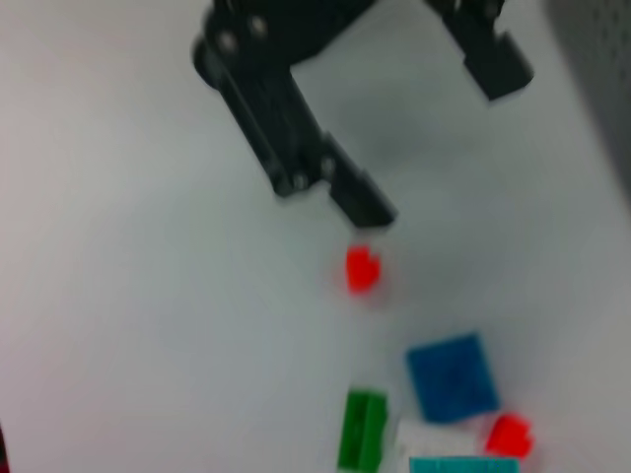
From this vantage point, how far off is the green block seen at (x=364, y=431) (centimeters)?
around 24.6 centimeters

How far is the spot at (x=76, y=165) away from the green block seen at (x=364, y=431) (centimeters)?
around 18.7 centimeters

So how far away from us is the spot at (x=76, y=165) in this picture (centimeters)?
around 29.7 centimeters

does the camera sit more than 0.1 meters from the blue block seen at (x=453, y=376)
yes

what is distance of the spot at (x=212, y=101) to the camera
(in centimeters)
around 30.6 centimeters

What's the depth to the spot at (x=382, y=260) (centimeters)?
around 28.0 centimeters

